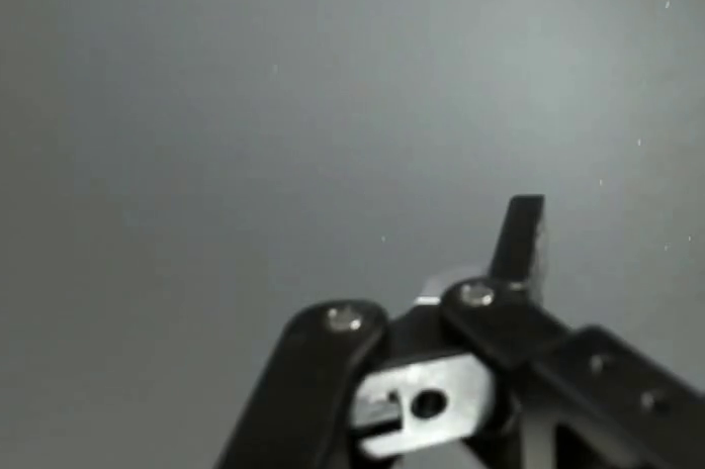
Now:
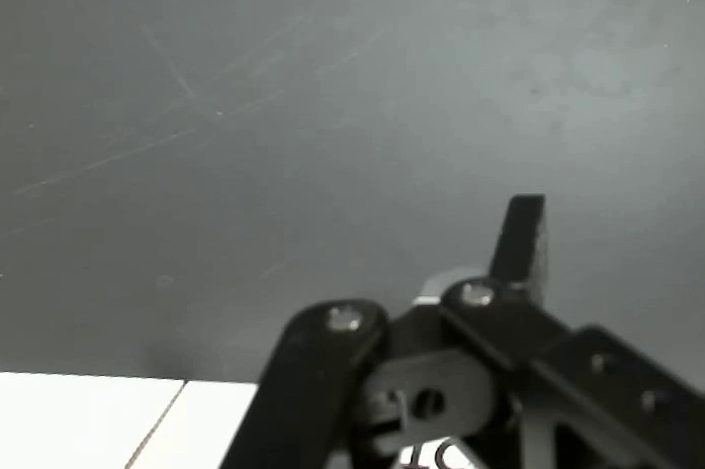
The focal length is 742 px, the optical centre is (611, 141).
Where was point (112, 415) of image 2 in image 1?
out of view
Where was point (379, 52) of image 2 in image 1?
hidden
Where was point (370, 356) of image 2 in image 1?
on the gripper
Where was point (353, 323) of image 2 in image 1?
on the gripper
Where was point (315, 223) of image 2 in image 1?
hidden
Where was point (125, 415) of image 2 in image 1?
out of view
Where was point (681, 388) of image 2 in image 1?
on the gripper
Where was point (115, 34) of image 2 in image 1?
hidden
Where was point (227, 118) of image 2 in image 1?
hidden
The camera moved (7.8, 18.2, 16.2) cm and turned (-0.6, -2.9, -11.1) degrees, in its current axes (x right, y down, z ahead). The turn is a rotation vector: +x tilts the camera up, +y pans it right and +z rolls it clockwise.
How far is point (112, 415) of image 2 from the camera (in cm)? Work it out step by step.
In image 1: out of view, so can't triangulate
Estimated depth: about 46.2 cm
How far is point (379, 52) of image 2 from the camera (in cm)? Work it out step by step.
In image 1: hidden, so can't triangulate
Estimated depth: about 39.5 cm
